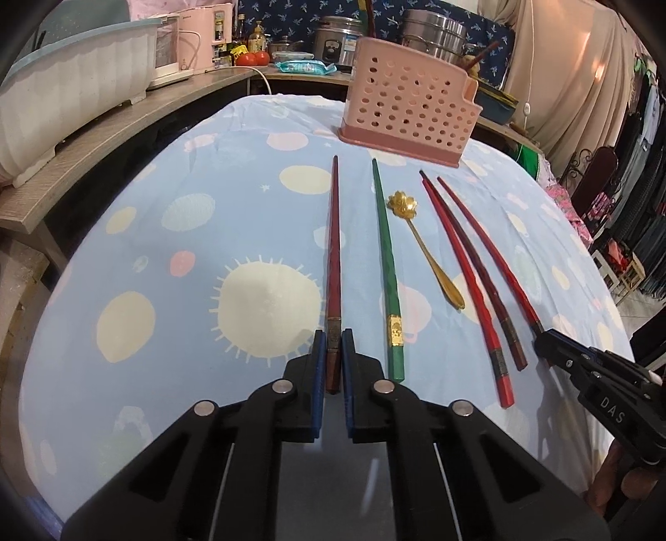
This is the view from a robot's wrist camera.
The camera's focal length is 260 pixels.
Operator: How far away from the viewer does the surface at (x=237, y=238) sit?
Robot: Looks like 170 millimeters.
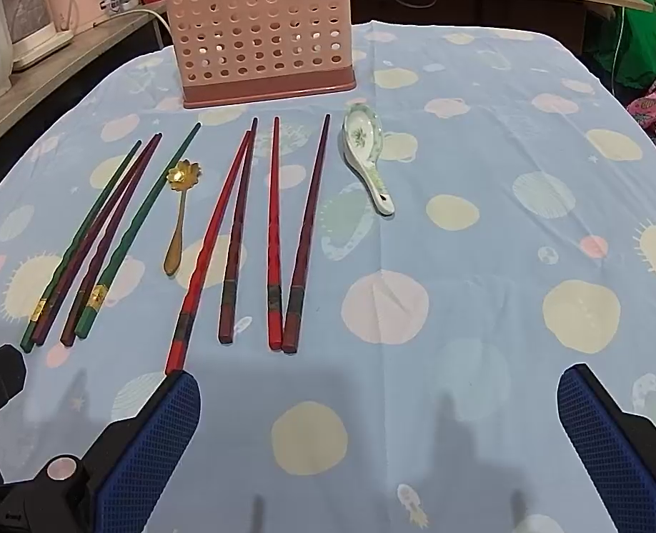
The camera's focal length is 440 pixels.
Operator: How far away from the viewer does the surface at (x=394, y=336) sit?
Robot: Looks like 219 millimeters.
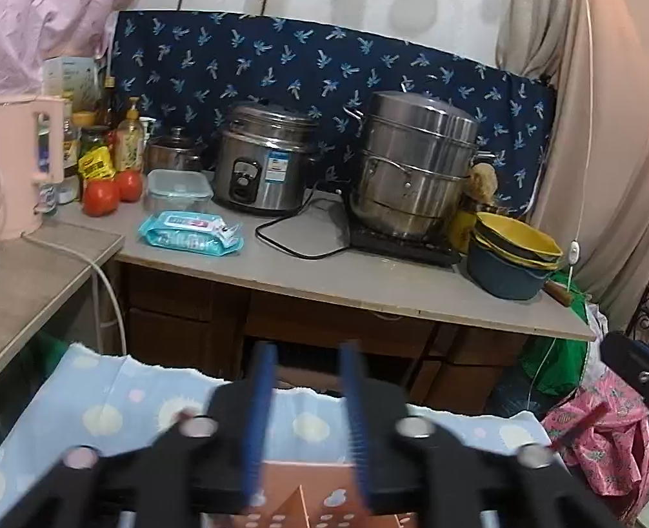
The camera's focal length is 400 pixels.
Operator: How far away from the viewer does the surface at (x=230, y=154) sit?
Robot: Looks like 913 millimeters.
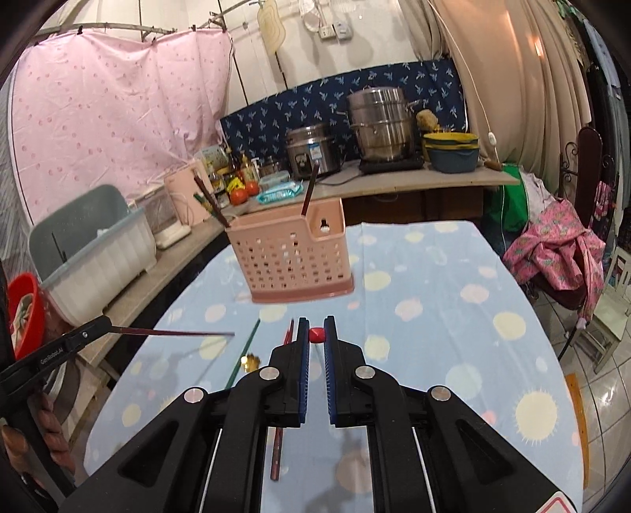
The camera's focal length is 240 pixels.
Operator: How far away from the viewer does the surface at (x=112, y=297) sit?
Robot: Looks like 483 millimeters.
